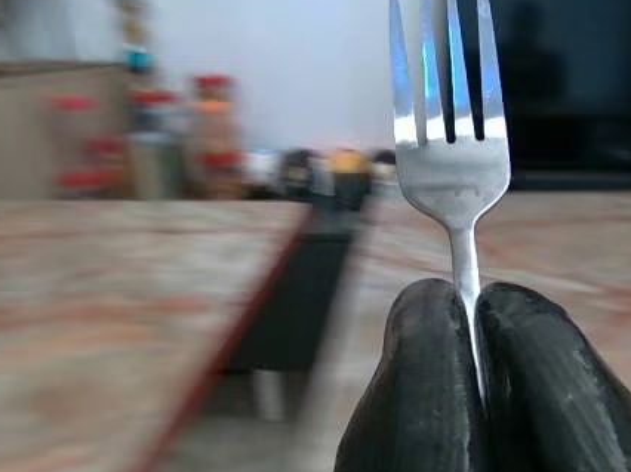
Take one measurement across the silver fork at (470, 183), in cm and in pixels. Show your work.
Actual size ≈ 2.1 cm
Endpoints: (402, 189), (508, 180)
Size in pixels = √((508 − 402)² + (189 − 180)²) = 106 px
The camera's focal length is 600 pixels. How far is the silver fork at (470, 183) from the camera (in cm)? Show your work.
Distance from the camera = focal length × actual size ÷ size in pixels = 600 × 2.1 ÷ 106 = 11.9 cm
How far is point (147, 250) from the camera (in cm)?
77.2
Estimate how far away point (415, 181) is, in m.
0.122
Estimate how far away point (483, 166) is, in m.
0.120
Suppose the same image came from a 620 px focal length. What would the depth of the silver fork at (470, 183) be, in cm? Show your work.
Distance from the camera = focal length × actual size ÷ size in pixels = 620 × 2.1 ÷ 106 = 12.3 cm
